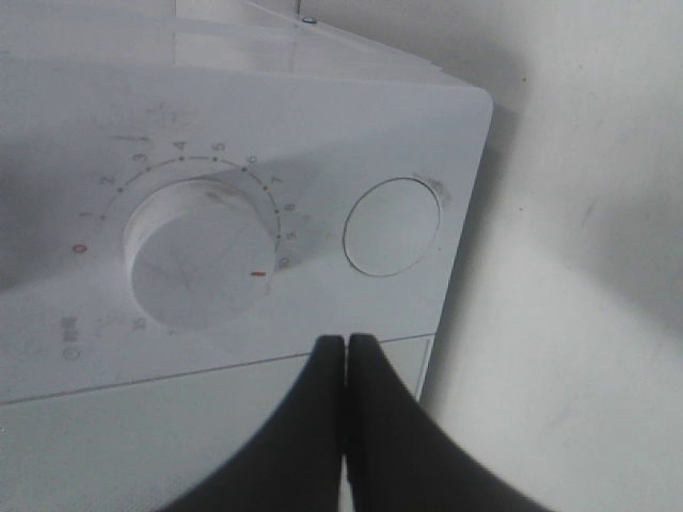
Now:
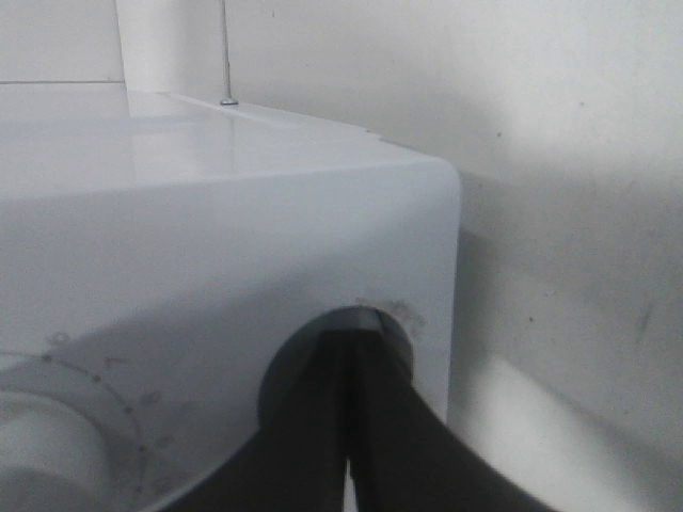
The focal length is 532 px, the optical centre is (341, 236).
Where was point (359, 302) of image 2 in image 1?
[414, 175]
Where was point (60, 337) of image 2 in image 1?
[252, 159]
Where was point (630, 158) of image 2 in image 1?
[602, 106]
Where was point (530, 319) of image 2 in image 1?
[520, 208]
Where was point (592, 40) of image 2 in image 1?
[596, 26]
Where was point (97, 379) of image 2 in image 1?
[265, 188]
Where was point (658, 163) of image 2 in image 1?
[617, 111]
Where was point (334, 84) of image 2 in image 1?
[401, 20]
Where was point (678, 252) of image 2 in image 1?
[616, 166]
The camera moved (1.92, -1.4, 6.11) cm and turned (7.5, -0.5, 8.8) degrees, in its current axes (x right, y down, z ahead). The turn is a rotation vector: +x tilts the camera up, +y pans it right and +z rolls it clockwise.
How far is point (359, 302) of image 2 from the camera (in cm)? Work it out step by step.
Same point in image 1: (414, 175)
Lens distortion: small
With the camera's turn undone = (414, 175) rotated by (-7.5, 0.5, -8.8) degrees = (413, 234)
Disparity in y = 234 - 302 = -68 px
Pixels from centre = 234 - 236 = -2 px
Depth = (focal length * move down - pixels from centre * move ahead) / disparity = (532 * (-1.4) - (-2) * 6.11) / (-68) = (-744.8 - (-12.22)) / (-68) = -732.58 / (-68) = 10.8 cm
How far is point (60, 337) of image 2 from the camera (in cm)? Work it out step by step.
Same point in image 1: (252, 159)
Lens distortion: small
With the camera's turn undone = (252, 159) rotated by (-7.5, 0.5, -8.8) degrees = (252, 243)
Disparity in x = 252 - 60 = 192 px
Pixels from centre = 252 - 341 = -89 px
Depth = (focal length * move right - pixels from centre * move ahead) / disparity = (532 * 1.92 - (-89) * 6.11) / 192 = (1021.44 - (-543.79)) / 192 = 1565.23 / 192 = 8.2 cm
